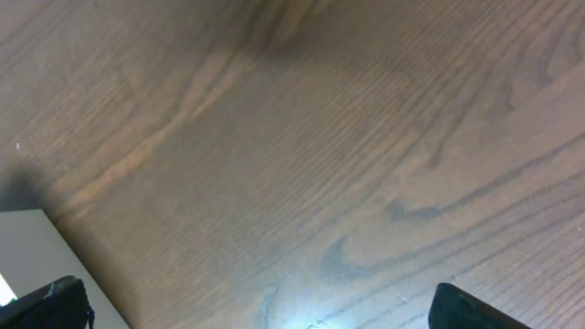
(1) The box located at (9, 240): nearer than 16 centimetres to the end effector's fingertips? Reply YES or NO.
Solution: NO
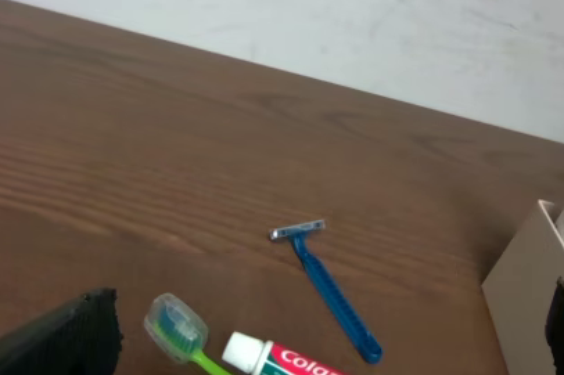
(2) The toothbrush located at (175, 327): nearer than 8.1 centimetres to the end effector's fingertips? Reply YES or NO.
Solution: NO
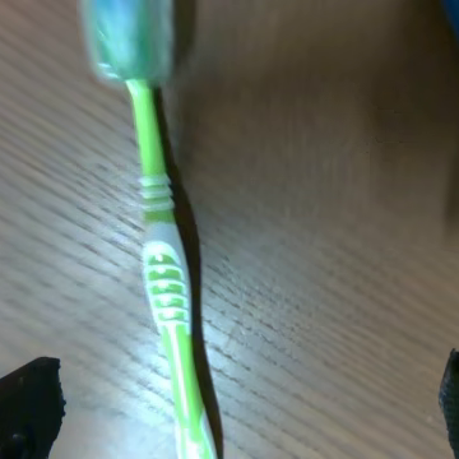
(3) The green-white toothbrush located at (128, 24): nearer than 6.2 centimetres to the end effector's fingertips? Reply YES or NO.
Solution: NO
